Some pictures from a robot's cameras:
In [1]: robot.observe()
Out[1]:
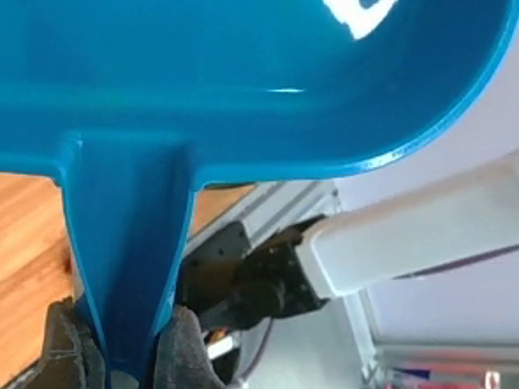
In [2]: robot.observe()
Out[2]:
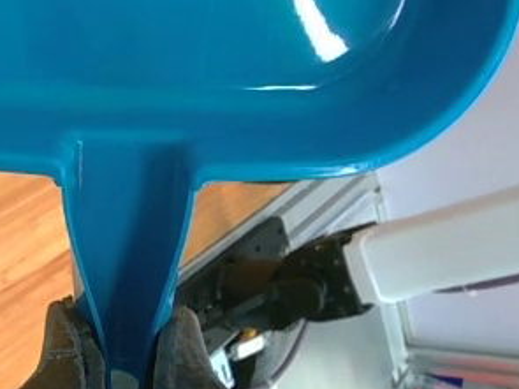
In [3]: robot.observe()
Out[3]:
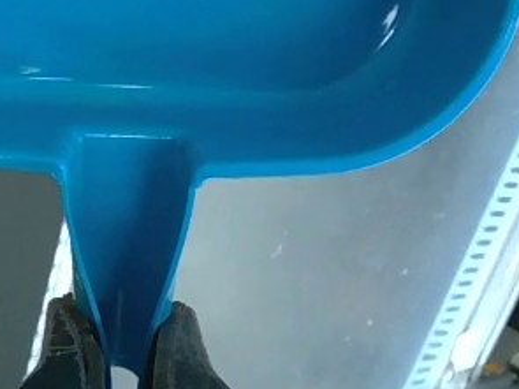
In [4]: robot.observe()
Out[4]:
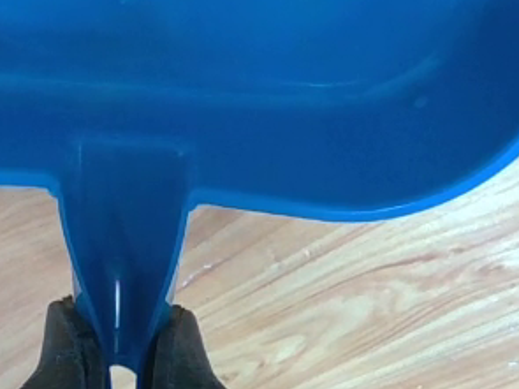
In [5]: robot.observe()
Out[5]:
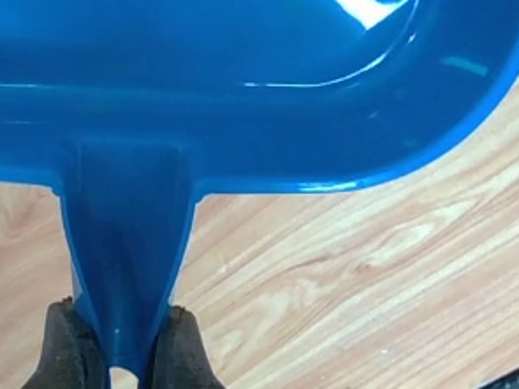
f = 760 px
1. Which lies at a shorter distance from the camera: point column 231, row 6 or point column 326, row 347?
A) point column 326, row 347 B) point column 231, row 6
B)
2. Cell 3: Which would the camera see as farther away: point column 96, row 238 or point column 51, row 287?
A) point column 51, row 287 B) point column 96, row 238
A)
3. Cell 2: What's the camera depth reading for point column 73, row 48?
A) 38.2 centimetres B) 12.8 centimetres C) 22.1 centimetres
B)
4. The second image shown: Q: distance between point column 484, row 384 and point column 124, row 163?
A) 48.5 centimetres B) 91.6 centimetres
B)
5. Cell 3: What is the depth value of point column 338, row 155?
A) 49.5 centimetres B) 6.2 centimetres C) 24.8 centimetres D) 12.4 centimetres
D)
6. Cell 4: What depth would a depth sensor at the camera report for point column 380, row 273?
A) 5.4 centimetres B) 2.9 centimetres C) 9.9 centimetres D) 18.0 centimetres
D)
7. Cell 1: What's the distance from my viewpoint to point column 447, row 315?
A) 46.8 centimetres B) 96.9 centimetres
B)
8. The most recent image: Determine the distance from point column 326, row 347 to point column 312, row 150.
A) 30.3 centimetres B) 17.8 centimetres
B)
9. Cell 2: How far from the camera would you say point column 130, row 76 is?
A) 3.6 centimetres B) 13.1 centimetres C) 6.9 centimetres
B)
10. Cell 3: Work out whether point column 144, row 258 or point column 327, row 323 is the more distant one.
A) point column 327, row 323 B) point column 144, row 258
A)
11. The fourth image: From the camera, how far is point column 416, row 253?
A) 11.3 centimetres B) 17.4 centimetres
B)
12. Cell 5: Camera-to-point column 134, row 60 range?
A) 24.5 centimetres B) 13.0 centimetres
B)
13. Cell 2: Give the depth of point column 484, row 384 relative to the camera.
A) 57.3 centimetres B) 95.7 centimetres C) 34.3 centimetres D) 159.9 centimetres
B)
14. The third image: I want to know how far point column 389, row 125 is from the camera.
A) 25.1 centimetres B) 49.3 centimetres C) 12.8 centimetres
C)
